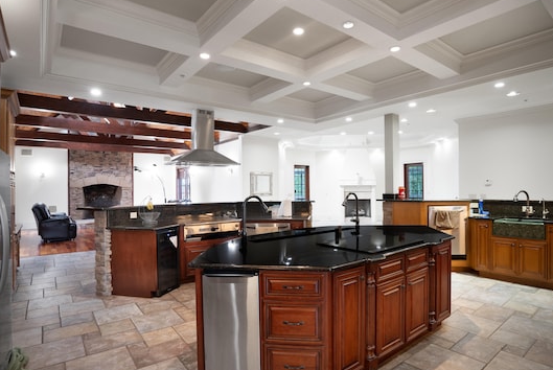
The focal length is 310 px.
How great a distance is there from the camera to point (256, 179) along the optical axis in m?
7.80

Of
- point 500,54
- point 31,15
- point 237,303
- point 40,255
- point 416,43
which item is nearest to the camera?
point 237,303

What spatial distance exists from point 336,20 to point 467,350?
9.60 ft

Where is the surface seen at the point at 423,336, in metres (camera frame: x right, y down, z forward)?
(1.31, 1.34, 2.73)

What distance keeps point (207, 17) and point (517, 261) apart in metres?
4.90

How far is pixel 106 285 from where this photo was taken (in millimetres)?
3974

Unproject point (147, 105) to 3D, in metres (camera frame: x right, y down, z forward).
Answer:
(-1.96, -1.22, 4.88)

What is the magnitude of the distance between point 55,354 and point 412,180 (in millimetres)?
9778

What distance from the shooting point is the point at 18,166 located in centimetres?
1021

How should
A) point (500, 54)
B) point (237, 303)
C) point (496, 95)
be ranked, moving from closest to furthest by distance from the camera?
1. point (237, 303)
2. point (500, 54)
3. point (496, 95)

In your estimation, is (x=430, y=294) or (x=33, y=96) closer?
(x=430, y=294)

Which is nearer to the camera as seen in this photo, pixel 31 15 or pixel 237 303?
pixel 237 303

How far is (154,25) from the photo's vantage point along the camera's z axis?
2.88 meters

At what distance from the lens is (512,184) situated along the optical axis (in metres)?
5.40

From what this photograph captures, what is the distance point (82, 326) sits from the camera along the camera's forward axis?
3.09m

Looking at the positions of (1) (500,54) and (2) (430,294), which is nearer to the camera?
(2) (430,294)

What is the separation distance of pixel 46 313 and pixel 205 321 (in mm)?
2519

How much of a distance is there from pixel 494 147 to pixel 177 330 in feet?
19.5

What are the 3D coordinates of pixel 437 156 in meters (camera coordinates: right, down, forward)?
(4.67, -0.83, 8.99)

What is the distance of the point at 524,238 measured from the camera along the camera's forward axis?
417cm

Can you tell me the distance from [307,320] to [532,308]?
303 cm

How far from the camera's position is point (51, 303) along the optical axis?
12.2ft

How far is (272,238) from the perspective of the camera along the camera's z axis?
2912 millimetres
